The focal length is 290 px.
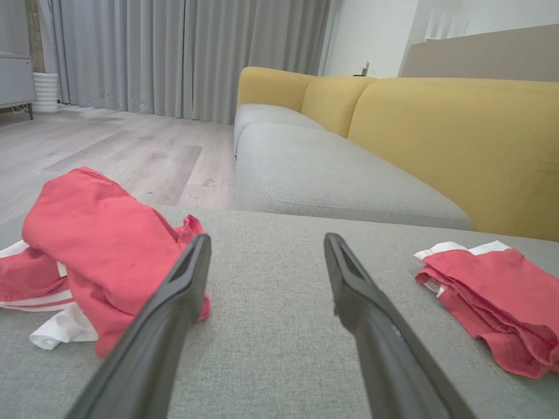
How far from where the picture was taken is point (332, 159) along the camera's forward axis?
0.88 m

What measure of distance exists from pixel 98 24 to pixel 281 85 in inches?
84.44

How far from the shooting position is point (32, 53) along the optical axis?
7.838ft

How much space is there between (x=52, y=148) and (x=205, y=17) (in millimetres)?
2299

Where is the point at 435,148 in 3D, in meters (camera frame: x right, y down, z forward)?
(0.508, -0.198, 0.952)

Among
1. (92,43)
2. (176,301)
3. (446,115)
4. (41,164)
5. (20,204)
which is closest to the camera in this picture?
(176,301)

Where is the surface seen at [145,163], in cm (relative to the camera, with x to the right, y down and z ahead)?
(-81.7, -28.0, 171.8)

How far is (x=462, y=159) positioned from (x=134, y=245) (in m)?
0.91

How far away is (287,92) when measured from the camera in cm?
271.2

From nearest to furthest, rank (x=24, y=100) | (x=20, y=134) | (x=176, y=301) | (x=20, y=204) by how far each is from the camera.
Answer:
(x=176, y=301), (x=20, y=204), (x=20, y=134), (x=24, y=100)

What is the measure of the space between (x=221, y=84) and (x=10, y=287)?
11.766 feet

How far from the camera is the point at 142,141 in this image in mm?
2198

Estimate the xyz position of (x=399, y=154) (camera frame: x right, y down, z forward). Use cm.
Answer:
(47.1, -21.5, 114.2)

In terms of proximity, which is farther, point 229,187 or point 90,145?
point 90,145

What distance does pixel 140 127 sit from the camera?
265.7 centimetres

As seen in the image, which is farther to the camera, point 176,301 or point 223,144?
point 223,144

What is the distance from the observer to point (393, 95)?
4.136 feet

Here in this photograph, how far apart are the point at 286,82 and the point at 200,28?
4.366ft

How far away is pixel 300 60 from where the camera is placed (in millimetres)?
3458

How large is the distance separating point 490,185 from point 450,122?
0.27 metres

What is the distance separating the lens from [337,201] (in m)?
0.65

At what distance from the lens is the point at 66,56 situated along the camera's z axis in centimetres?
301.8

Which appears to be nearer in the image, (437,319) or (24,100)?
(437,319)
